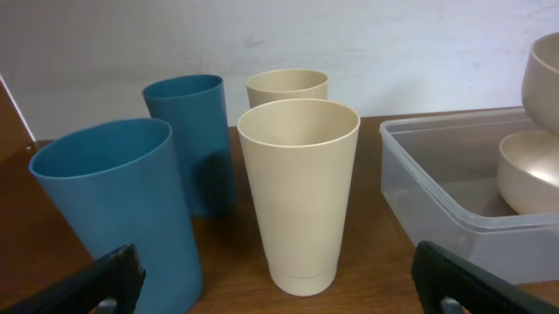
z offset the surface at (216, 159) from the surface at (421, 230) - 4.5cm
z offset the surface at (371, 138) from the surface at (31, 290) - 24.3cm
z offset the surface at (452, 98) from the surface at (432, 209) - 36.3cm
